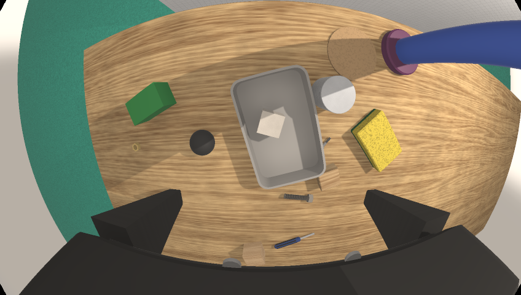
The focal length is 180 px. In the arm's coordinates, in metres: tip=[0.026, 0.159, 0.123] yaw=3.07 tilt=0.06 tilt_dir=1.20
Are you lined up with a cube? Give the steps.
Cube: pixel (270, 123)
Going straight down, the gripper lands at: (269, 129)
Gap right in the picture ≈ 0.001 m
Gap up in the picture ≈ 0.009 m
Picture right, in the arm's axes = (cos(yaw), sin(yaw)) = (cos(3.07), sin(3.07)) = (-0.997, 0.072)
Picture up, in the arm's axes = (-sin(yaw), cos(yaw)) = (-0.072, -0.997)
Move = gap right × picture right + gap up × picture up = 0.001 × (-0.997, 0.072) + 0.009 × (-0.072, -0.997) = (-0.002, -0.009) m
New position = tip + move = (0.026, 0.159) + (-0.002, -0.009) = (0.024, 0.150) m
Length of the move = √((-0.002)² + (-0.009)²) = 0.009 m
Lined up (within 0.02 m)? 0.009 < 0.02, so yes
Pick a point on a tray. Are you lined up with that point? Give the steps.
Tray: pixel (297, 131)
Going straight down, the gripper lands at: (269, 129)
Gap right in the picture ≈ 0.048 m
Gap up in the picture ≈ -0.011 m
Picture right, in the arm's axes = (cos(yaw), sin(yaw)) = (cos(3.07), sin(3.07)) = (-0.997, 0.072)
Picture up, in the arm's axes = (-sin(yaw), cos(yaw)) = (-0.072, -0.997)
Move = gap right × picture right + gap up × picture up = 0.048 × (-0.997, 0.072) + (-0.011) × (-0.072, -0.997) = (-0.047, 0.014) m
New position = tip + move = (0.026, 0.159) + (-0.047, 0.014) = (-0.021, 0.173) m
Length of the move = √((-0.047)² + 0.014²) = 0.049 m
Lined up (within 0.02 m)? 0.049 ≥ 0.02, so no
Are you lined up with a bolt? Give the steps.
Bolt: pixel (326, 141)
Going straight down, the gripper lands at: (269, 129)
Gap right in the picture ≈ 0.101 m
Gap up in the picture ≈ -0.026 m
Picture right, in the arm's axes = (cos(yaw), sin(yaw)) = (cos(3.07), sin(3.07)) = (-0.997, 0.072)
Picture up, in the arm's axes = (-sin(yaw), cos(yaw)) = (-0.072, -0.997)
Move = gap right × picture right + gap up × picture up = 0.101 × (-0.997, 0.072) + (-0.026) × (-0.072, -0.997) = (-0.099, 0.033) m
New position = tip + move = (0.026, 0.159) + (-0.099, 0.033) = (-0.073, 0.192) m
Length of the move = √((-0.099)² + 0.033²) = 0.104 m
Lined up (within 0.02 m)? 0.104 ≥ 0.02, so no
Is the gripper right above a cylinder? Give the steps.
Cylinder: pixel (334, 94)
Going straight down, the gripper lands at: (269, 129)
Gap right in the picture ≈ 0.087 m
Gap up in the picture ≈ 0.056 m
Picture right, in the arm's axes = (cos(yaw), sin(yaw)) = (cos(3.07), sin(3.07)) = (-0.997, 0.072)
Picture up, in the arm's axes = (-sin(yaw), cos(yaw)) = (-0.072, -0.997)
Move = gap right × picture right + gap up × picture up = 0.087 × (-0.997, 0.072) + 0.056 × (-0.072, -0.997) = (-0.091, -0.050) m
New position = tip + move = (0.026, 0.159) + (-0.091, -0.050) = (-0.065, 0.109) m
Length of the move = √((-0.091)² + (-0.050)²) = 0.104 m
Lined up (within 0.02 m)? 0.104 ≥ 0.02, so no
